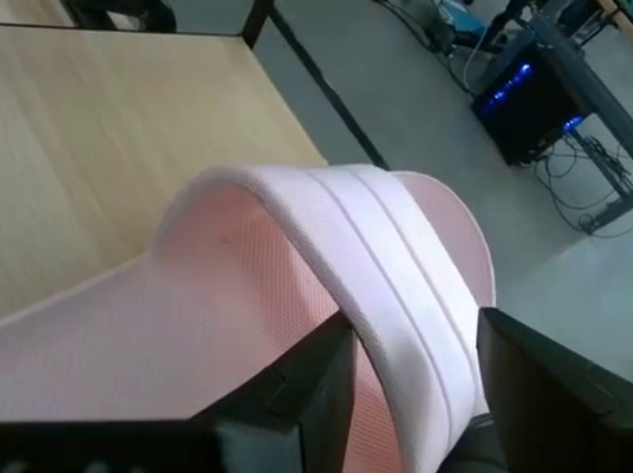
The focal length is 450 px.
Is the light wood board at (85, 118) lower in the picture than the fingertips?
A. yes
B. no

B

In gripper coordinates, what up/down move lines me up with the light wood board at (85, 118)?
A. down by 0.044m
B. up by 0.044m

B

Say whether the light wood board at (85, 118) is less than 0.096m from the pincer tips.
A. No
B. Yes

A

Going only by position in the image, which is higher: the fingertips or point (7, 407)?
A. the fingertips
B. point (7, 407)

A

